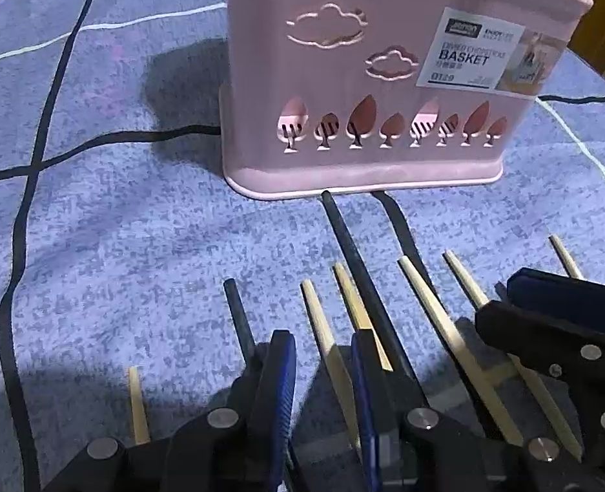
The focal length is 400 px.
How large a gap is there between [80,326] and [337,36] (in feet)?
0.436

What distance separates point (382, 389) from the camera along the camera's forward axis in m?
0.089

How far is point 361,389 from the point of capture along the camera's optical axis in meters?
0.091

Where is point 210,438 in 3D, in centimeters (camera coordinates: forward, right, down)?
(7.4, -1.9, 4.0)

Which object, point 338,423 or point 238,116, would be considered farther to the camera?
point 238,116

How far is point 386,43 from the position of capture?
0.392ft

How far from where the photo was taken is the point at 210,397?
121mm

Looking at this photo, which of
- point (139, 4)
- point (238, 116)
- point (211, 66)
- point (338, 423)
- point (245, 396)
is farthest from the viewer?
point (139, 4)

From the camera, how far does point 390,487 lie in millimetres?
66

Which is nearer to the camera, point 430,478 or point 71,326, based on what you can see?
point 430,478

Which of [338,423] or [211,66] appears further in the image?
[211,66]

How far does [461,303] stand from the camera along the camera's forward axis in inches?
5.84

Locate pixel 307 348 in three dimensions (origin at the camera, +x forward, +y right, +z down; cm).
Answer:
(13.3, 0.1, 3.5)

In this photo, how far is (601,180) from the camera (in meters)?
0.204

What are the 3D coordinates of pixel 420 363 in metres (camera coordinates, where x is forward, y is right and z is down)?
(0.133, 0.042, 0.042)

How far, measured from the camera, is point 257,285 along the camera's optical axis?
14.4 cm

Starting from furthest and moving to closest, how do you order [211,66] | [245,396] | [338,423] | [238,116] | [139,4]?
[139,4], [211,66], [238,116], [338,423], [245,396]

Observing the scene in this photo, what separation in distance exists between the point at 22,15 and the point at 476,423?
1.493 ft

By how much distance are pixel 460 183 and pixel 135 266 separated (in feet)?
0.494

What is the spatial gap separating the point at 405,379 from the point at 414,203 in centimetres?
9.6

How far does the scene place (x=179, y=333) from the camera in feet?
0.430

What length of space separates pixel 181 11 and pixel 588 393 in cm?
34.0

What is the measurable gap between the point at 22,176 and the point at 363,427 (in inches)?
7.36
